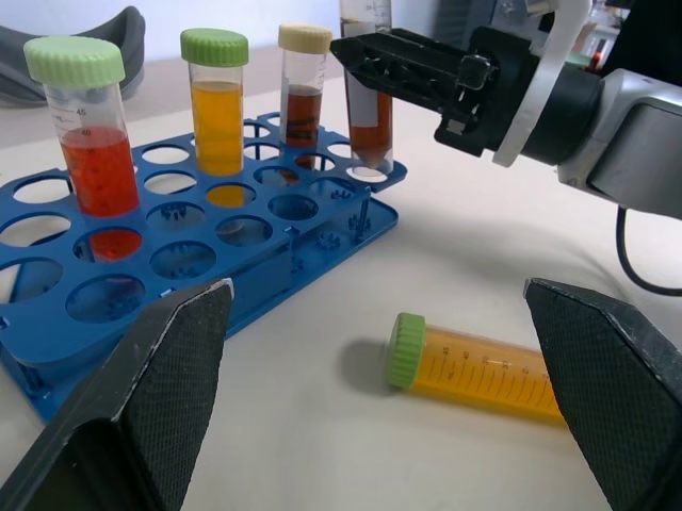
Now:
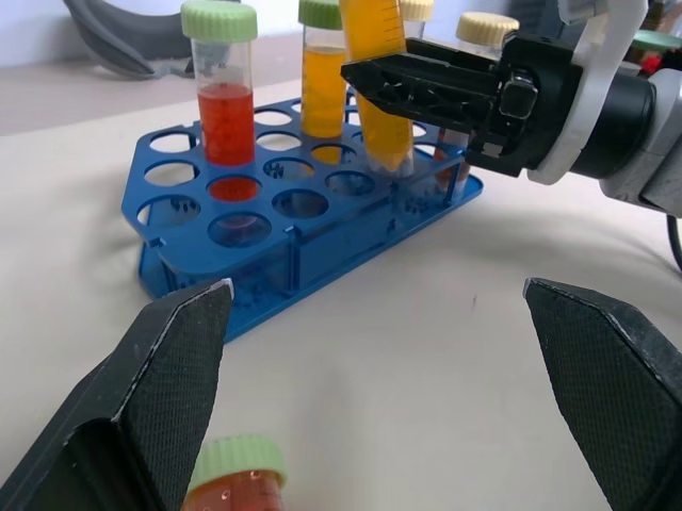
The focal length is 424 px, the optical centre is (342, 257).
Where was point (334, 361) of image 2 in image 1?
[225, 437]
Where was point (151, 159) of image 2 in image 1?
[13, 212]
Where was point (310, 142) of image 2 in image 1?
[206, 181]
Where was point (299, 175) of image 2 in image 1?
[189, 222]
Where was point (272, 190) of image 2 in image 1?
[152, 244]
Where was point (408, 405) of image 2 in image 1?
[305, 484]
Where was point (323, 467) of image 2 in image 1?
out of view
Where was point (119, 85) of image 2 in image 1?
[7, 113]
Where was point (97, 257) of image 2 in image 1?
out of view
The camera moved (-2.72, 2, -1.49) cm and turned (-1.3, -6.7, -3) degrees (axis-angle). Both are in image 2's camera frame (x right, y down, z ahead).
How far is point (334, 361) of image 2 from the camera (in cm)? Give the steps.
Match in image 1: (225, 437)
Lens distortion: small
Corrected for the turn = (225, 437) rotated by (1.3, 6.7, 3) degrees = (269, 416)
Parallax in x = 269 - 334 = -65 px
Pixels from centre = 269 - 342 = -73 px
Depth = (focal length · move right - pixels from centre · move ahead) / parallax = (424 · (-2.72) - (-73) · (-1.49)) / (-65) = (-1153.28 - 108.77) / (-65) = -1262.05 / (-65) = 19.4 cm
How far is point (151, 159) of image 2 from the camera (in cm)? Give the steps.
Match in image 1: (13, 212)
Lens distortion: too large to triangulate
Depth by eye ≈ 23.0 cm
